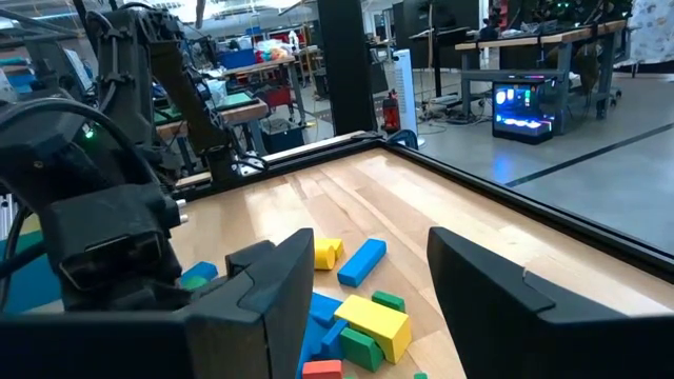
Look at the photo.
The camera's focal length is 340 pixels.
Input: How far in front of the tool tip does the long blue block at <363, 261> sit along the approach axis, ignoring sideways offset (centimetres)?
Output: In the pointing direction, the distance still to close between the jaws and the long blue block at <363, 261> is 24.5 centimetres.
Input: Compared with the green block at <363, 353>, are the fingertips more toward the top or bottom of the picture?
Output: The fingertips are nearer the top of the picture than the green block at <363, 353>.
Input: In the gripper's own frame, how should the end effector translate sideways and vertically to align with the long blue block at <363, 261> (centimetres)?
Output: Aligning the claw with the long blue block at <363, 261> in the gripper's frame takes 2.1 centimetres right and 16.0 centimetres down.
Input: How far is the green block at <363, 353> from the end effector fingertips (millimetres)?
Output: The gap from the gripper tips to the green block at <363, 353> is around 202 millimetres.
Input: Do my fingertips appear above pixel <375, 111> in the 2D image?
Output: No.
